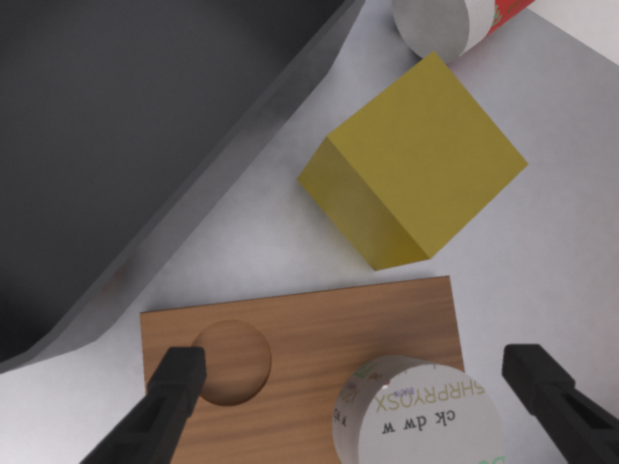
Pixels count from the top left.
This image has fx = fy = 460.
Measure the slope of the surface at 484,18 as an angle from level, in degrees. 52
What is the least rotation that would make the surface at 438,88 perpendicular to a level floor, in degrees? 90
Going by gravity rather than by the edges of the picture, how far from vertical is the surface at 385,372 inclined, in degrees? 0
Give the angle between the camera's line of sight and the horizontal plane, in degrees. 75
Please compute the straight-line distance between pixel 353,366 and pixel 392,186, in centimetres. 7.2
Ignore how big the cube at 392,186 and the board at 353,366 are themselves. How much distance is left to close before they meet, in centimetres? 0.5
